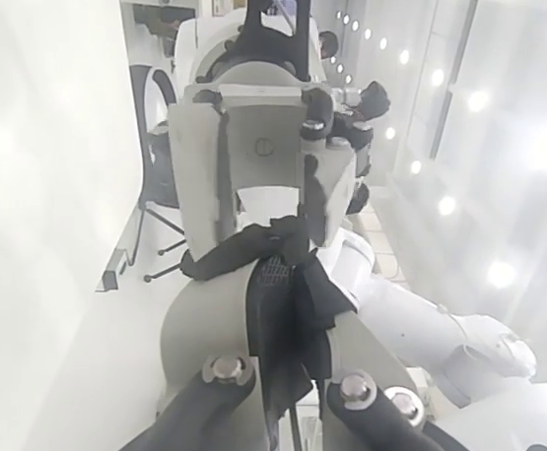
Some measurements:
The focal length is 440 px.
Prompt: how far the surface at 337,187 from the surface at 300,135
Response: 40 mm.

Prompt: how far the surface at 68,0 from the surface at 505,119
Response: 5565 mm.

Prompt: how far the surface at 155,17 from the surface at 167,241
Response: 1715 mm.

